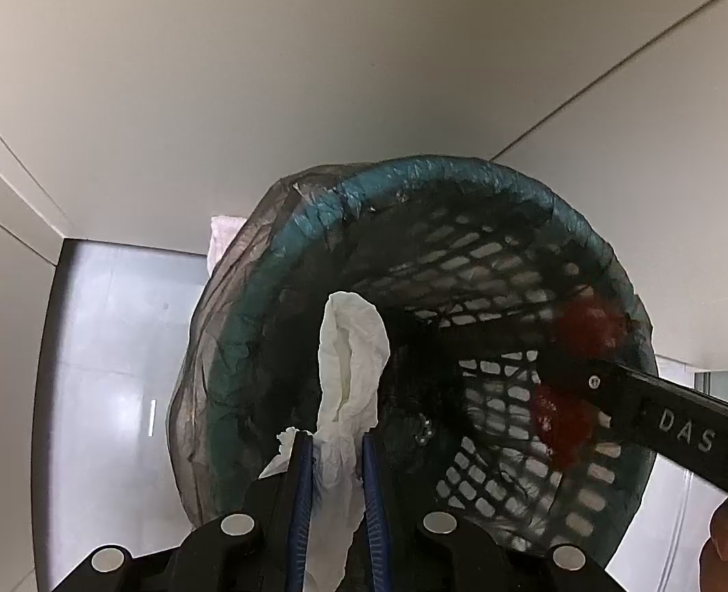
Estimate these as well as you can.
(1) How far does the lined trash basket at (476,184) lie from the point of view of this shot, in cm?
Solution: 21.6 cm
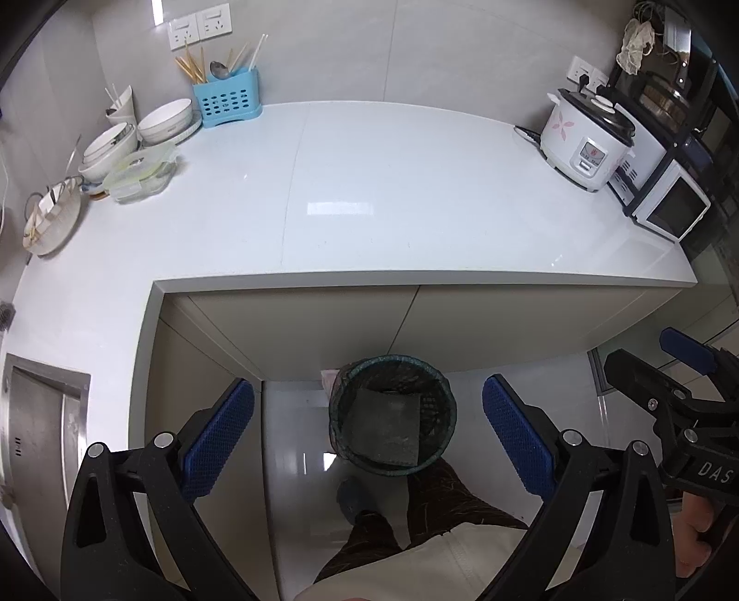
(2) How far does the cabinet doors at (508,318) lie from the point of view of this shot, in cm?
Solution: 60.2 cm
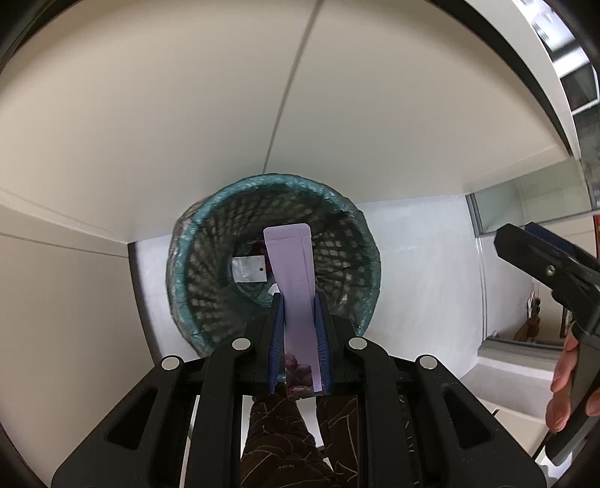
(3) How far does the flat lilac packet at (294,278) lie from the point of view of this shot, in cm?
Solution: 12.5 cm
